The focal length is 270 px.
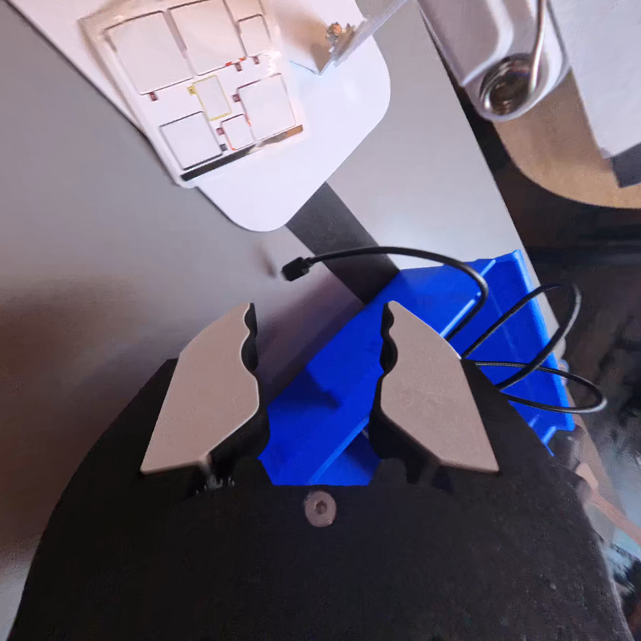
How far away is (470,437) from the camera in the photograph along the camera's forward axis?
6.6 cm

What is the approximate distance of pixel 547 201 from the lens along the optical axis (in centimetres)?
152.0

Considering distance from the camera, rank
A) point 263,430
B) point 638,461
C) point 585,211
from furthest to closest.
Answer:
1. point 638,461
2. point 585,211
3. point 263,430

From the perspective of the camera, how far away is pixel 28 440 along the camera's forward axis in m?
0.165

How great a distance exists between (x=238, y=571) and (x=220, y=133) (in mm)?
206

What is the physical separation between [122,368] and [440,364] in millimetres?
193

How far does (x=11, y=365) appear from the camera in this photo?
0.507 feet

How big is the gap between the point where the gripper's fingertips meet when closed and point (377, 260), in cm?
12.1

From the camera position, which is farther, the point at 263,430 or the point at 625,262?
the point at 625,262

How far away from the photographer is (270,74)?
0.169 meters

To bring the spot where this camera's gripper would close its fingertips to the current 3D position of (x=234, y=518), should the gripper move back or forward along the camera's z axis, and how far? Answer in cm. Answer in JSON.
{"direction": "back", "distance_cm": 9.6}

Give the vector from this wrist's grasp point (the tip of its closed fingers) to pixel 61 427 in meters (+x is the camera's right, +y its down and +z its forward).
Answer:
(-0.164, 0.076, 0.026)

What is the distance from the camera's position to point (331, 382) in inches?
7.48

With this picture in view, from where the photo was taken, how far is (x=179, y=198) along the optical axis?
17.1 cm

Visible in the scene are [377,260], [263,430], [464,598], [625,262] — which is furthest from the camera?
[625,262]

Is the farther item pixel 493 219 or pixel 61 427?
pixel 493 219

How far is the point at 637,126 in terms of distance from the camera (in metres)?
0.064

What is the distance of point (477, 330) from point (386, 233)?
4.69 inches

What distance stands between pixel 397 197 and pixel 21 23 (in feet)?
0.791

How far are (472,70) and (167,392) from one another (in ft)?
0.362

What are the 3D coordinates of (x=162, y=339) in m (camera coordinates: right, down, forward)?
(-0.108, 0.013, 0.185)

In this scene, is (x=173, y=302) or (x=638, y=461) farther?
(x=638, y=461)

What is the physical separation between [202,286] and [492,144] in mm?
342

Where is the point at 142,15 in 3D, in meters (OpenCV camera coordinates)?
(-0.091, -0.156, 0.138)

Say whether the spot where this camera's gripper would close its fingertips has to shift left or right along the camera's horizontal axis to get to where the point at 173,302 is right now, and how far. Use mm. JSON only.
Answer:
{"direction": "left", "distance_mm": 99}

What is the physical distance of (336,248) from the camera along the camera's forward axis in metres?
0.224

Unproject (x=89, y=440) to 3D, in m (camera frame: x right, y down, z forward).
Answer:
(-0.153, 0.080, 0.179)
